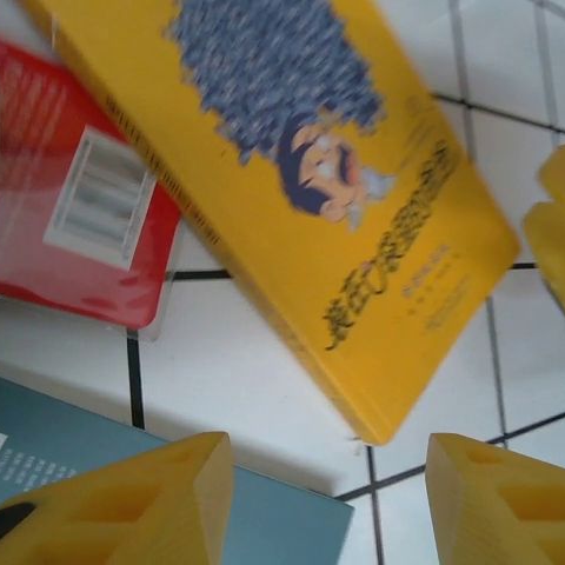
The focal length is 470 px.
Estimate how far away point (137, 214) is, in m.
0.158
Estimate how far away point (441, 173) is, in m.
0.236
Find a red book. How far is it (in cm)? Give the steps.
Pixel: (78, 224)
Opposite edges: (47, 305), (94, 100)
Size in the image = √((94 − 47)² + (305 − 100)²) = 210 px
Actual size ≈ 6.9 cm
Depth = focal length × actual size ÷ size in the image = 470 × 6.9 ÷ 210 = 15.4 cm
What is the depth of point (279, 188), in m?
0.182
